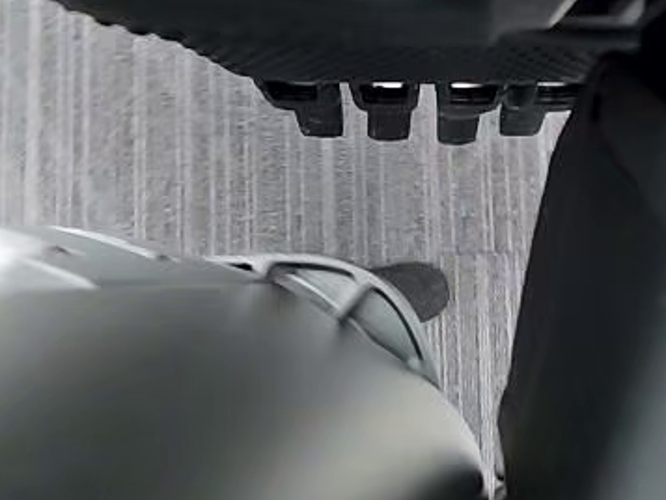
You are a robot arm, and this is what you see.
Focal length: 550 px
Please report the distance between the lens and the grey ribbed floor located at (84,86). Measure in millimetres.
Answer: ~640 millimetres.
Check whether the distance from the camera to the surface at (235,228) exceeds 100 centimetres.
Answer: No.
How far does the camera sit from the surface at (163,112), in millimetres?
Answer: ~631 millimetres.
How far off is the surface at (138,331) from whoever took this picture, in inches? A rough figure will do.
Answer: ~3 inches.
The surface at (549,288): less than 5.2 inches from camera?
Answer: Yes.
